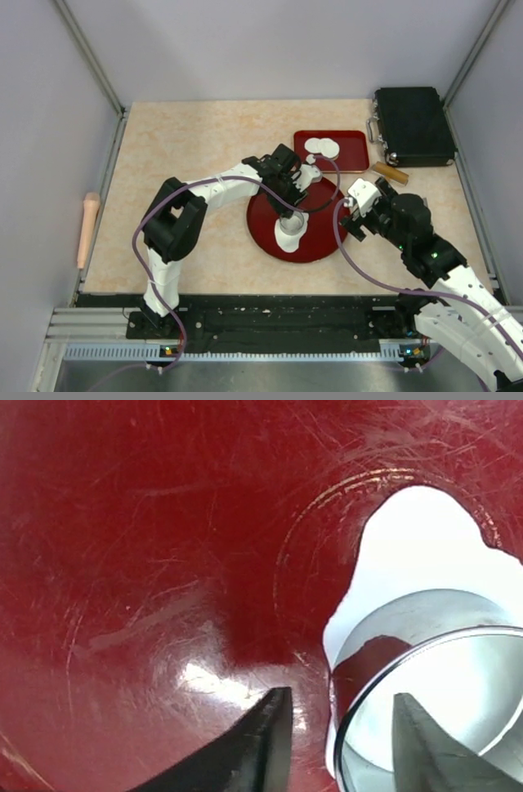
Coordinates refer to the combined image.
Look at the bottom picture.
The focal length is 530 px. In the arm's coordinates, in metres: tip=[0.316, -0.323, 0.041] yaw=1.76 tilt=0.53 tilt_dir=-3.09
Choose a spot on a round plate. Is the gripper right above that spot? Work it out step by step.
Round plate: pixel (56, 529)
Going straight down, the gripper lands at: (337, 704)
Error right in the picture ≈ -0.077 m
Error up in the picture ≈ 0.047 m
Picture right, in the arm's axes = (cos(yaw), sin(yaw)) = (cos(1.76), sin(1.76)) = (-0.188, 0.982)
Picture up, in the arm's axes = (-sin(yaw), cos(yaw)) = (-0.982, -0.188)
Move = error right × picture right + error up × picture up = -0.077 × (-0.188, 0.982) + 0.047 × (-0.982, -0.188) = (-0.032, -0.084) m
Target = tip + move = (0.316, -0.323) + (-0.032, -0.084) = (0.284, -0.407) m
Distance to move = √((-0.032)² + (-0.084)²) = 0.090 m
Lined up (within 0.02 m)? 0.090 ≥ 0.02, so no
